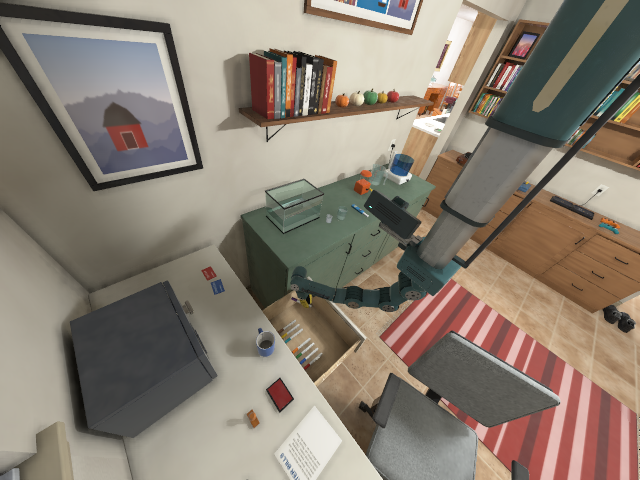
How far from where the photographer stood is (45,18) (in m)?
0.597

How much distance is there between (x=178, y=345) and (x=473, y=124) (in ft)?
12.400

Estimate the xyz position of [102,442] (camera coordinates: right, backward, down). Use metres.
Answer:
(-0.640, -0.664, 0.596)

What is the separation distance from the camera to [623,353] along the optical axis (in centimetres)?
216.5

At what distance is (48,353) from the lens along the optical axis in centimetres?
63.3

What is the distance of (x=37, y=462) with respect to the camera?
1.472 ft

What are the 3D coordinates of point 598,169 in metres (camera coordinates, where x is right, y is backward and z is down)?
(2.856, -2.314, -0.723)

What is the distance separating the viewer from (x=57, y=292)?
2.757 ft

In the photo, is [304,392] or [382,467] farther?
[382,467]

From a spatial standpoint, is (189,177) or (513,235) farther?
(513,235)

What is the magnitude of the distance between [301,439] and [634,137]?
3629 mm

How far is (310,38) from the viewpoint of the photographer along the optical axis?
1093 millimetres

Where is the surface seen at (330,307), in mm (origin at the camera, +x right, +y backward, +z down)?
(61, -1316, 394)

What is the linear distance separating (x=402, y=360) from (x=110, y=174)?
7.027 ft

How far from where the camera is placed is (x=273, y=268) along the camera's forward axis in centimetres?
141.5

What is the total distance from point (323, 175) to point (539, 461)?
2.441m

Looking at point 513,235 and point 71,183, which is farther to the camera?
point 513,235

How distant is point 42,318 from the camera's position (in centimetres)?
68.3

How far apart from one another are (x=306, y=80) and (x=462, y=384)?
1570 millimetres

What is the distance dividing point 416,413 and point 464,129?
10.967 ft

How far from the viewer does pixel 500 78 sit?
2.449m

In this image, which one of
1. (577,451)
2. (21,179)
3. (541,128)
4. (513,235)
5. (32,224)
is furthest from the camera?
(513,235)

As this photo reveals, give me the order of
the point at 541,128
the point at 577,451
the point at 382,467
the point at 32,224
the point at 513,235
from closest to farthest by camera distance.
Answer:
1. the point at 541,128
2. the point at 32,224
3. the point at 382,467
4. the point at 577,451
5. the point at 513,235
